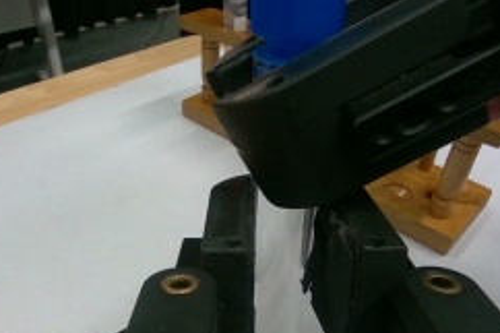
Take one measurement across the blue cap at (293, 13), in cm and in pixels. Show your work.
Physical size ≈ 1.4 cm
Edges: (251, 13), (344, 13)
Size in pixels = 344 - 251 = 93 px
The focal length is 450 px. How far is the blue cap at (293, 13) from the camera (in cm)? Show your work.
Depth = focal length * physical size / size in pixels = 450 * 1.4 / 93 = 6.8 cm
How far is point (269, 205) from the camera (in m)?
0.083
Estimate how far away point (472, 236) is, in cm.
28.9
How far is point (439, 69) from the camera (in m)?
0.070
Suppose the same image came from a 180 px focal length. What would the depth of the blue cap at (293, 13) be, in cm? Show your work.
Depth = focal length * physical size / size in pixels = 180 * 1.4 / 93 = 2.7 cm
